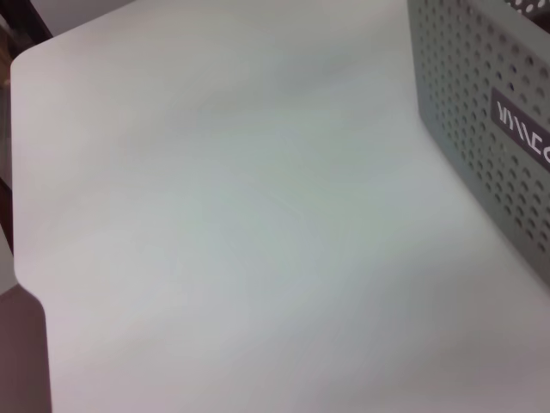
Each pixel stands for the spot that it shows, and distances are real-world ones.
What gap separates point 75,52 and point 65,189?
0.26 m

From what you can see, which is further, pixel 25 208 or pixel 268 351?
pixel 25 208

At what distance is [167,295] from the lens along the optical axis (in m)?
0.38

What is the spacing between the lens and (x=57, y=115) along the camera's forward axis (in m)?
0.58

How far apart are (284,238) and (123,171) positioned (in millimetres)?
191

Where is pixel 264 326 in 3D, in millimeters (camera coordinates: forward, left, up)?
(344, 11, -77)

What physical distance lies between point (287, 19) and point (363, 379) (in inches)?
16.39

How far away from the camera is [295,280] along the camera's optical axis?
0.36 meters

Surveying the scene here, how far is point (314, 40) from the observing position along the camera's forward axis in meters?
0.54

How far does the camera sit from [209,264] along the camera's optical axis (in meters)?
0.39

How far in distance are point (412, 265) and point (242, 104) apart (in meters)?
0.24

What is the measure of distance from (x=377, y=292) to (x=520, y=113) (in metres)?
0.14

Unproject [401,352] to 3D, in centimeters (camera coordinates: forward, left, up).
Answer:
(30.9, -7.2, -8.4)

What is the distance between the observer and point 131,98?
565 mm

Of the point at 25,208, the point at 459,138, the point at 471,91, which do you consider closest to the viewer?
the point at 471,91

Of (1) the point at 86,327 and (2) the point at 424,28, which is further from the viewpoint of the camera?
(1) the point at 86,327

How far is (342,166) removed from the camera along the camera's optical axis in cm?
41.6

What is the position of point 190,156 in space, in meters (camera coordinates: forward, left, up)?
(0.476, 0.082, 0.049)

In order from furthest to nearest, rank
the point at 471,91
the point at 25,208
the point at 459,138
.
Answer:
1. the point at 25,208
2. the point at 459,138
3. the point at 471,91

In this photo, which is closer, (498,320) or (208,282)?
(498,320)

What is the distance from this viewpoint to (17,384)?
81.5 centimetres

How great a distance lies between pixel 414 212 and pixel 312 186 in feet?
0.28

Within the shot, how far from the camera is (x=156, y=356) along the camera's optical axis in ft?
1.15
